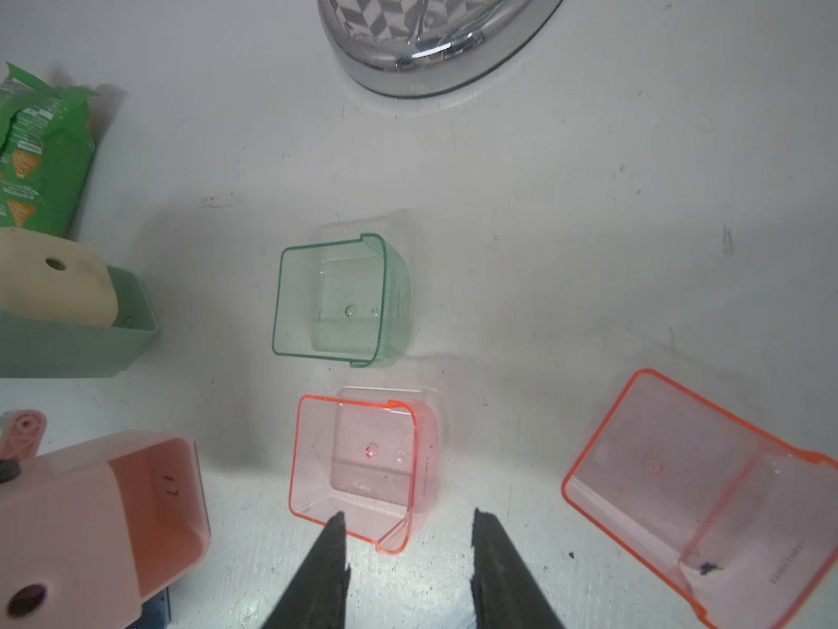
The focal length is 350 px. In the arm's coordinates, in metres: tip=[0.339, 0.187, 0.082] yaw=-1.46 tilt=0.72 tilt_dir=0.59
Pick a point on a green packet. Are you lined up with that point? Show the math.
Green packet: pixel (32, 149)
Going straight down, the gripper lands at: (451, 469)
Offset right in the picture: about -0.309 m
Offset up in the picture: about 0.197 m
Picture right, in the arm's axes = (cos(yaw), sin(yaw)) = (cos(-1.46), sin(-1.46)) = (0.111, -0.994)
Picture up, in the arm's axes = (-sin(yaw), cos(yaw)) = (0.994, 0.111)
Move = offset right * picture right + offset up * picture up = -0.309 * (0.111, -0.994) + 0.197 * (0.994, 0.111) = (0.162, 0.329) m
Goal = tip + move = (0.339, 0.187) + (0.162, 0.329) = (0.501, 0.516) m
Length of the move = sqrt(0.162^2 + 0.329^2) = 0.367 m
Lined up (within 0.02 m)? 0.367 >= 0.02, so no
